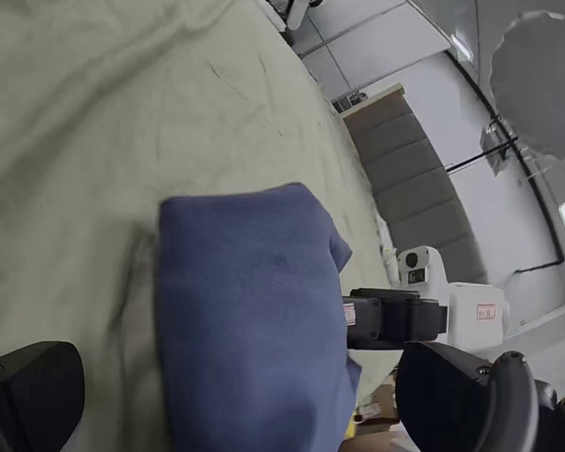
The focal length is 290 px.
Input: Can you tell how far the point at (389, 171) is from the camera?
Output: Roughly 1.230 meters
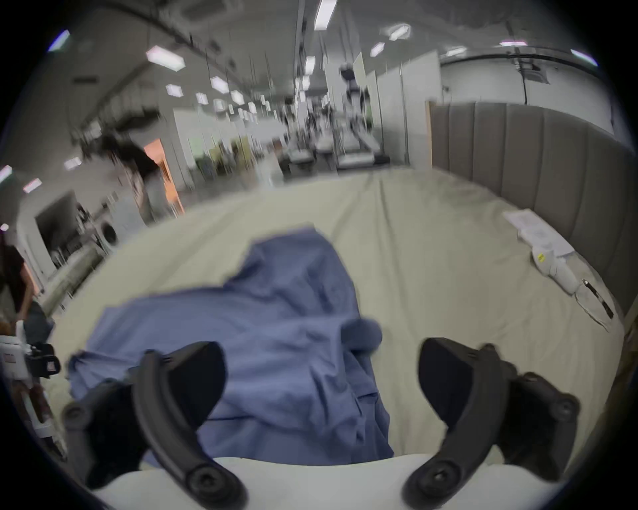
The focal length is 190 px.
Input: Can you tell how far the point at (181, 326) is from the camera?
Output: Roughly 0.242 meters
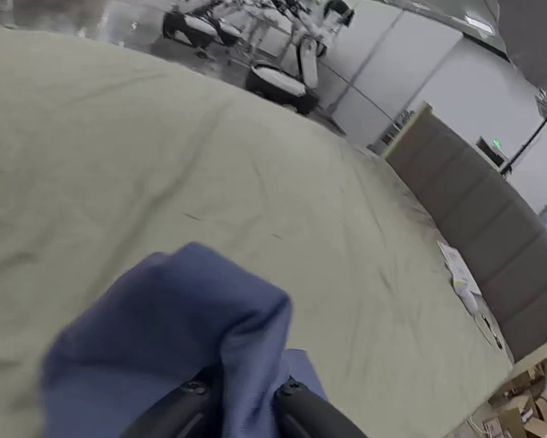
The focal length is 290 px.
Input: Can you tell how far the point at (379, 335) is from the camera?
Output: Roughly 0.418 meters
